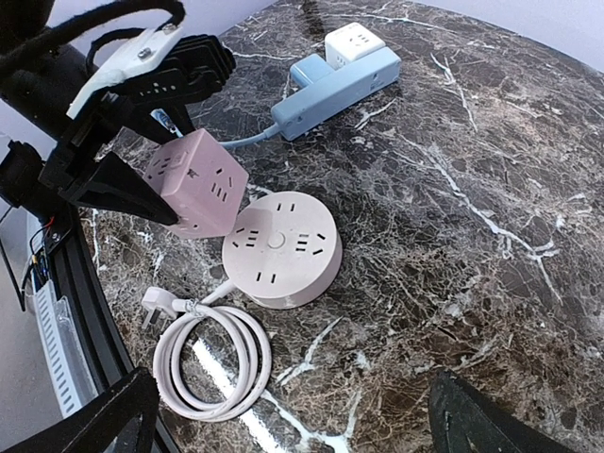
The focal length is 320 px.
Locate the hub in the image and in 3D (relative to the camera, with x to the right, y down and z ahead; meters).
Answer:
[281,247], at (-0.009, 0.016, 0.262)

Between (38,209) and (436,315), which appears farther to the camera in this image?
(38,209)

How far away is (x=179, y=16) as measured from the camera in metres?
0.12

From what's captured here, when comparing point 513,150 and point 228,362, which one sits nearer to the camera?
point 228,362

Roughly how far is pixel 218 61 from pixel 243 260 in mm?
169

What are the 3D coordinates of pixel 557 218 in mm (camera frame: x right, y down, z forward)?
(242, -8, 228)

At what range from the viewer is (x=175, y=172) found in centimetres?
21.0

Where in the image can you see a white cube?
(354, 42)

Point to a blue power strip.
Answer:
[330, 79]

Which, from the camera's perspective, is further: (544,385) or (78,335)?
(78,335)

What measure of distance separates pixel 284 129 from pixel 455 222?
20.0cm

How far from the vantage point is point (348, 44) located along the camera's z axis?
344 millimetres

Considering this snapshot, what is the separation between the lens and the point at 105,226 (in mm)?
391

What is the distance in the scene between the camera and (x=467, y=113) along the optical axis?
316 millimetres

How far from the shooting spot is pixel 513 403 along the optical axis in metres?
0.17

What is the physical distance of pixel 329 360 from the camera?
0.23 meters

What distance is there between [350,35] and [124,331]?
1.409 ft

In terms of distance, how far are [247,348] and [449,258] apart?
18.2 centimetres

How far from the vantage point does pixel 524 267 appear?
219 millimetres

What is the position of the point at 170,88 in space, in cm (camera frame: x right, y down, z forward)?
(-5.7, -6.4, 13.3)
